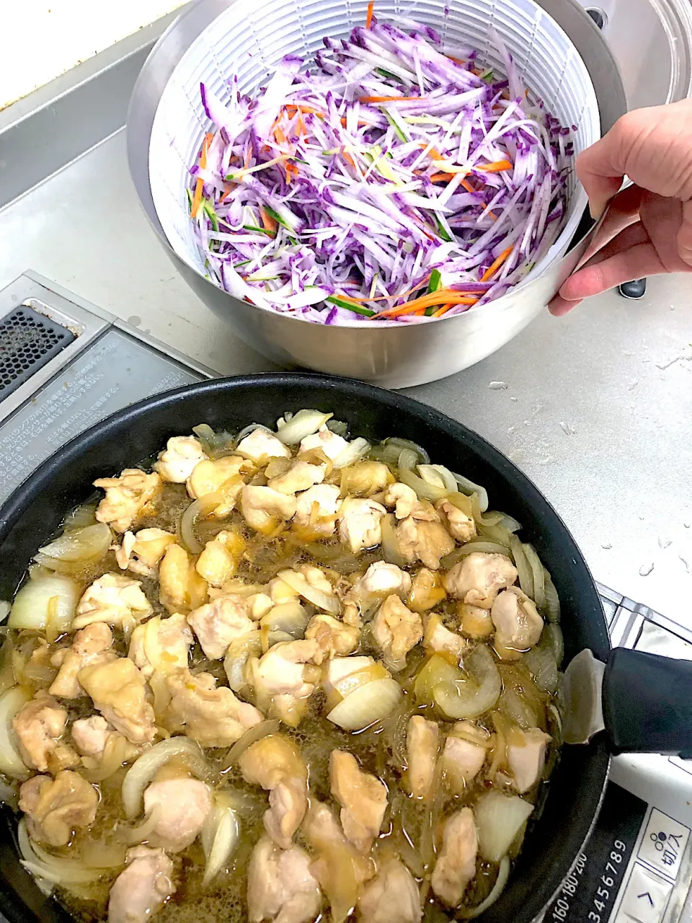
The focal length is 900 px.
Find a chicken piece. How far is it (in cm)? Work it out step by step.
Location: (280, 784)
Endpoints: (267, 737), (290, 844)
Apparent size = √((290 - 267)² + (844 - 737)²) = 109 px
Actual size ≈ 4.6 cm
Distance = focal length · actual size / apparent size = 900 · 4.6 / 109 = 38.0 cm
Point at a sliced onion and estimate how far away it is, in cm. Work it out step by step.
Location: (219, 836)
Endpoints: (207, 884), (227, 793)
Apparent size = √((227 - 207)² + (884 - 793)²) = 93 px
Actual size ≈ 3.9 cm
Distance = focal length · actual size / apparent size = 900 · 3.9 / 93 = 37.7 cm
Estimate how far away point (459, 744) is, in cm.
38.6
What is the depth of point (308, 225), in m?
0.51
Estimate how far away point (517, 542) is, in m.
0.44
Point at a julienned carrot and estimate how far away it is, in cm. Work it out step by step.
Location: (430, 301)
Endpoints: (378, 315), (474, 296)
Apparent size = √((474 - 378)² + (315 - 296)²) = 98 px
Actual size ≈ 5.2 cm
Distance = focal length · actual size / apparent size = 900 · 5.2 / 98 = 47.8 cm
